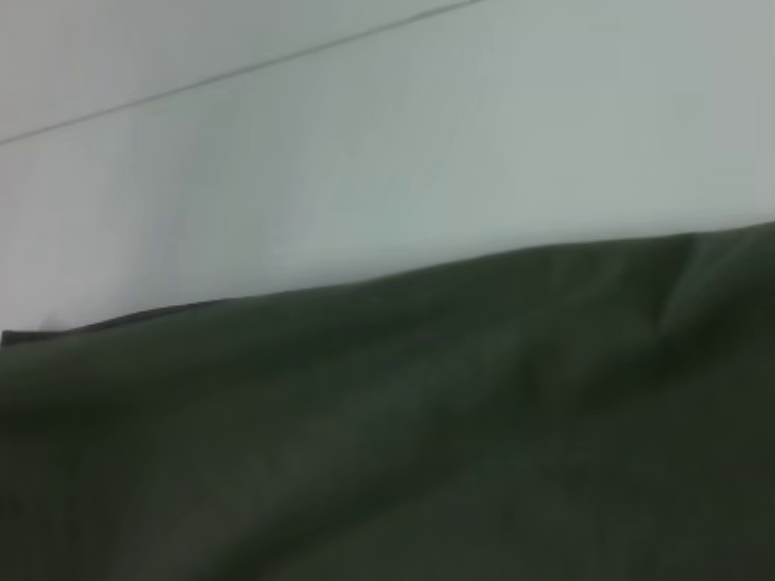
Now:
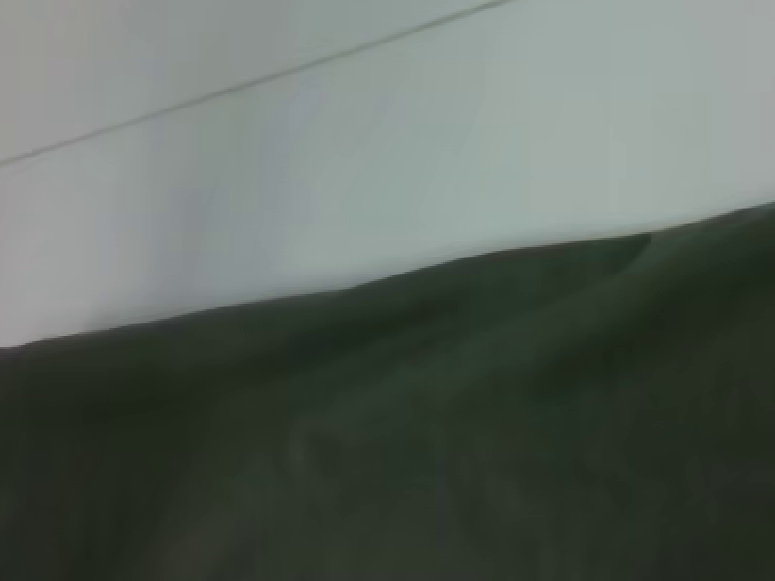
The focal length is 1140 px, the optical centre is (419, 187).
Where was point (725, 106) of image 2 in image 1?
[726, 102]
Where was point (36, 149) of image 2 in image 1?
[25, 133]
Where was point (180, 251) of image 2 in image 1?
[172, 238]
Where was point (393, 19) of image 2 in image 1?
[390, 9]
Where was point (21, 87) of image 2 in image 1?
[10, 70]
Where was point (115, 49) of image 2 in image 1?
[107, 34]
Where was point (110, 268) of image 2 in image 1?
[100, 254]
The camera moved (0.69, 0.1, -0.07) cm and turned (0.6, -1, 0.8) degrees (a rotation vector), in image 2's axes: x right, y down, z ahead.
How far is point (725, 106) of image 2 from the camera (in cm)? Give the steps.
In image 1: (726, 102)
Lens distortion: small
Corrected for the turn = (726, 102) rotated by (-0.6, 1, -0.8) degrees = (746, 109)
Parallax in x = 746 - 725 = 21 px
Pixels from centre = 746 - 419 = 327 px
Depth = (focal length × move right - pixels from centre × move ahead) / parallax = (1140 × 0.69 - 327 × (-0.07)) / 21 = (786.6 - (-22.89)) / 21 = 809.49 / 21 = 38.5 cm
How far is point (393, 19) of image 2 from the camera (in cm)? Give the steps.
In image 1: (390, 9)
Lens distortion: small
Corrected for the turn = (390, 9) rotated by (-0.6, 1, -0.8) degrees = (408, 22)
Parallax in x = 408 - 393 = 15 px
Pixels from centre = 408 - 419 = -11 px
Depth = (focal length × move right - pixels from centre × move ahead) / parallax = (1140 × 0.69 - (-11) × (-0.07)) / 15 = (786.6 - 0.77) / 15 = 785.83 / 15 = 52.4 cm
